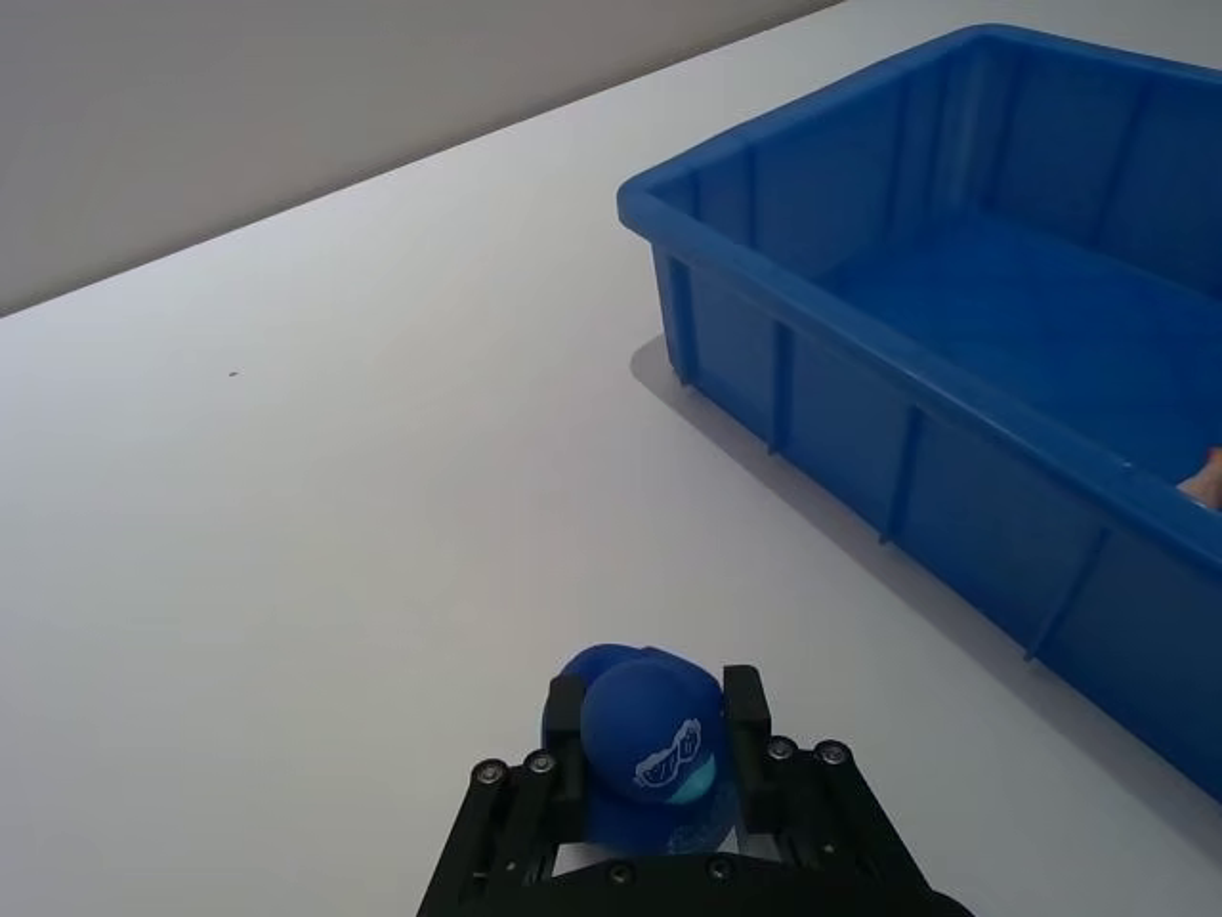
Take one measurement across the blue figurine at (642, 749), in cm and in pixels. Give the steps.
Physical span ≈ 3.0 cm
Opposite edges: (587, 757), (725, 738)
Span in pixels = √((725 - 587)² + (757 - 738)²) = 139 px
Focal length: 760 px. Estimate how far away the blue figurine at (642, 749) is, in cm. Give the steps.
Depth = focal length · physical span / span in pixels = 760 · 3.0 / 139 = 16.4 cm
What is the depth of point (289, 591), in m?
0.239
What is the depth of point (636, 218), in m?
0.225
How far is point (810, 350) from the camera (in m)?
0.198
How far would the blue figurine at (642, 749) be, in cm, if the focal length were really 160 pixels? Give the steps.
Depth = focal length · physical span / span in pixels = 160 · 3.0 / 139 = 3.5 cm
